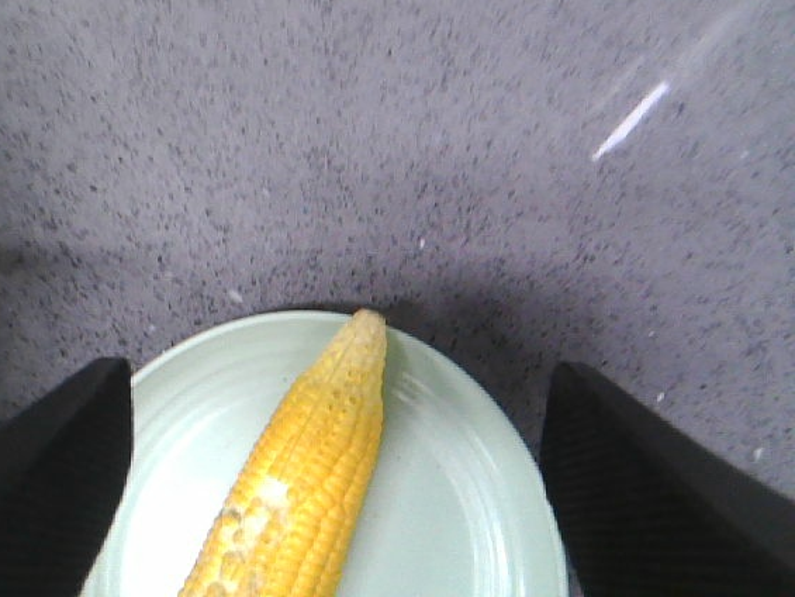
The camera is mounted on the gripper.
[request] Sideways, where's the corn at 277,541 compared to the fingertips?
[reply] Roughly 0.022 metres left.
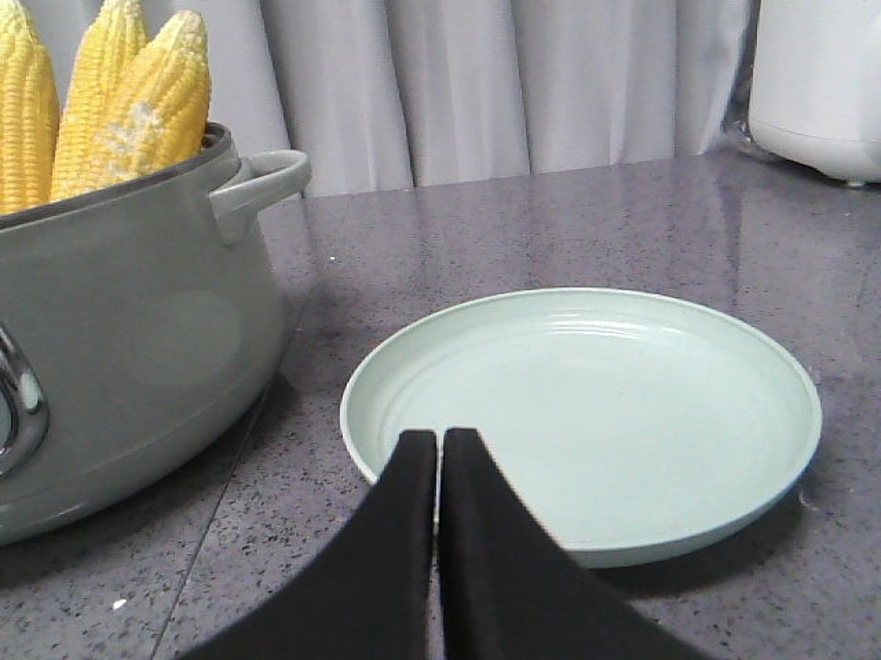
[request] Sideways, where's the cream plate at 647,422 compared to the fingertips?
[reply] Roughly 0.093 metres right.
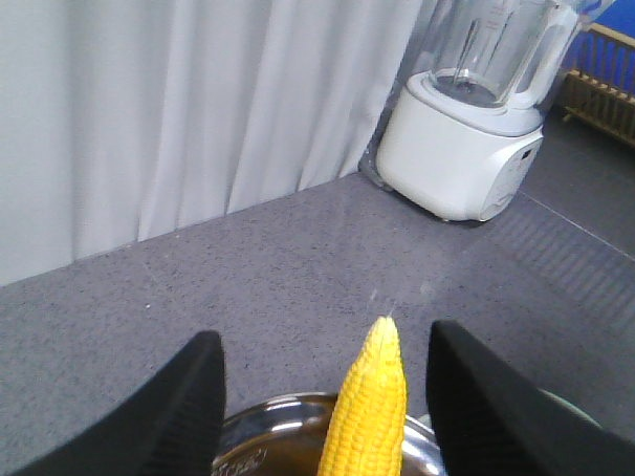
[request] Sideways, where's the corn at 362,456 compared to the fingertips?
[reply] Roughly 0.021 metres right.
